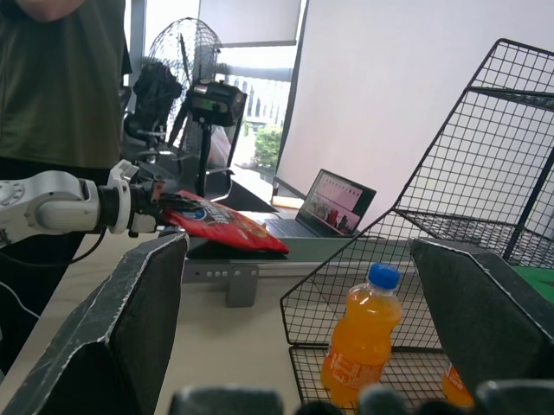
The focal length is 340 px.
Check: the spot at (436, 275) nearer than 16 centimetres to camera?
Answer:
Yes.
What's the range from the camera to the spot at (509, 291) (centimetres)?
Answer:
6.6 centimetres.
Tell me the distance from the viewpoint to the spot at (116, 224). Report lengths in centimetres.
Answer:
42.9 centimetres.
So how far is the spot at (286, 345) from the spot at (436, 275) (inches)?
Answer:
15.4 inches.
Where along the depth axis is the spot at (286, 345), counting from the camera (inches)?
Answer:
17.5 inches.
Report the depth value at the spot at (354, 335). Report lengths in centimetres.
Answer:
33.2 centimetres.
